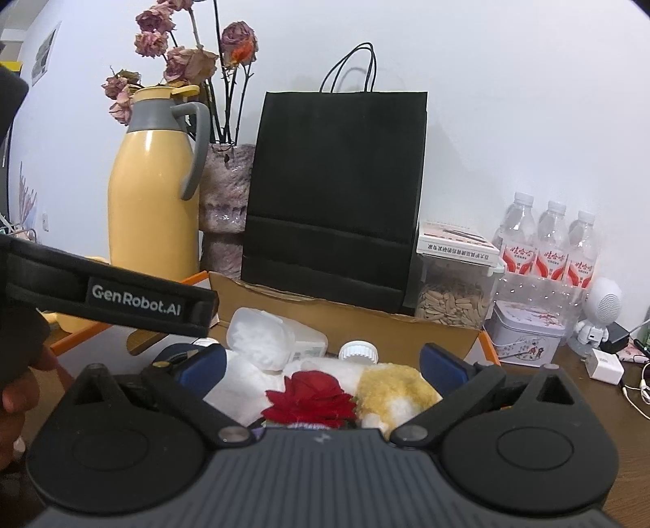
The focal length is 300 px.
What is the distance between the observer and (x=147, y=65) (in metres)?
0.58

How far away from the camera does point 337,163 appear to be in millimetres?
392

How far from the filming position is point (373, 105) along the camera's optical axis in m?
0.35

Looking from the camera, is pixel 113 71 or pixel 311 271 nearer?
pixel 311 271

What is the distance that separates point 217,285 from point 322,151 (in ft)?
0.74

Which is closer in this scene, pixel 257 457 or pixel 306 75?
pixel 257 457

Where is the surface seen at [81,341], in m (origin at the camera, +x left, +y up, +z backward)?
(0.198, -0.057, -0.183)

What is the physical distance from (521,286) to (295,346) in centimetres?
35.5

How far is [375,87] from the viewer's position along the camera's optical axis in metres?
0.44

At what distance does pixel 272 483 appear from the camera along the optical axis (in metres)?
0.04

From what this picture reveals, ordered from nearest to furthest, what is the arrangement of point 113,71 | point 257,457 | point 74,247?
point 257,457 < point 113,71 < point 74,247

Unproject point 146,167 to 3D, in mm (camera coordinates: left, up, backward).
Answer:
(223, 130, -315)

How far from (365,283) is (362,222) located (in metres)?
0.08

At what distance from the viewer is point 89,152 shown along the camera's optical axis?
73.9cm

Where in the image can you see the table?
[569, 365]

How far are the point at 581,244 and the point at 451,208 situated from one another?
23.5 cm

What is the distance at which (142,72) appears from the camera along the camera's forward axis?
1.921 ft

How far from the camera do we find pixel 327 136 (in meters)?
0.39
